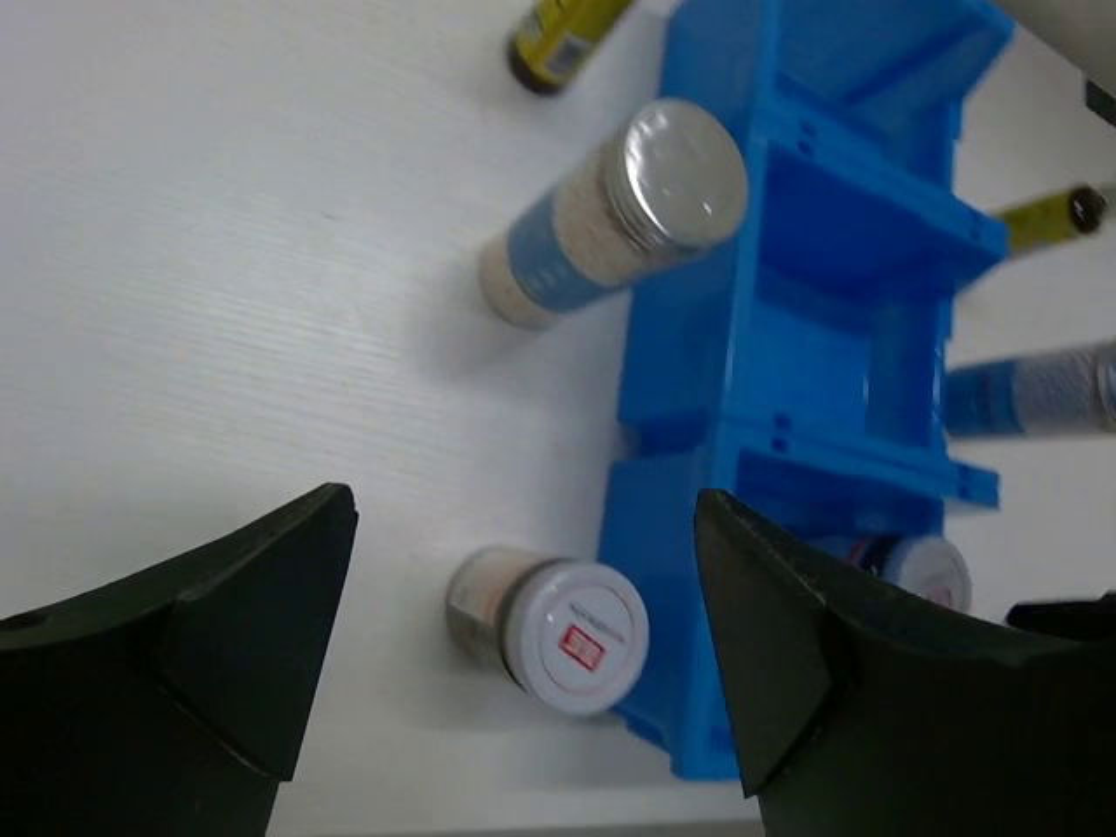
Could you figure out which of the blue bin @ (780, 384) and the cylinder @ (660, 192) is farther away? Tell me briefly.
It would be the blue bin.

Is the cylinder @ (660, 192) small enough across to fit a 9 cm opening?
yes

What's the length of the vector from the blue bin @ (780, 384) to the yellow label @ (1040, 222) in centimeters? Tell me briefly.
Somewhere around 22.5 cm.

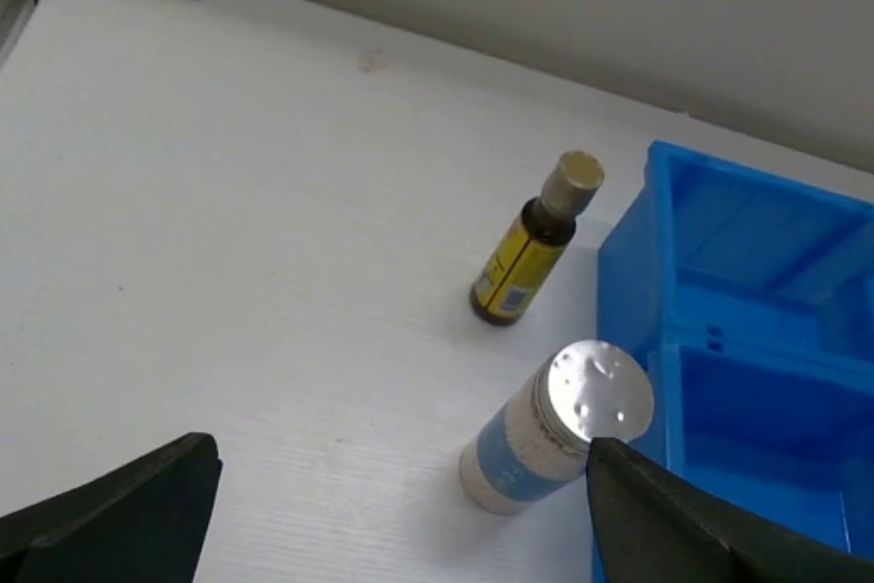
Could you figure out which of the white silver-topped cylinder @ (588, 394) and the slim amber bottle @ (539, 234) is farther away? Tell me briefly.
It would be the slim amber bottle.

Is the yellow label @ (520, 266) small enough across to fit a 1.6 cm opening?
no

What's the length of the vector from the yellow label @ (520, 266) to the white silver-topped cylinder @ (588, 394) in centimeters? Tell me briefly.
Somewhere around 14.1 cm.

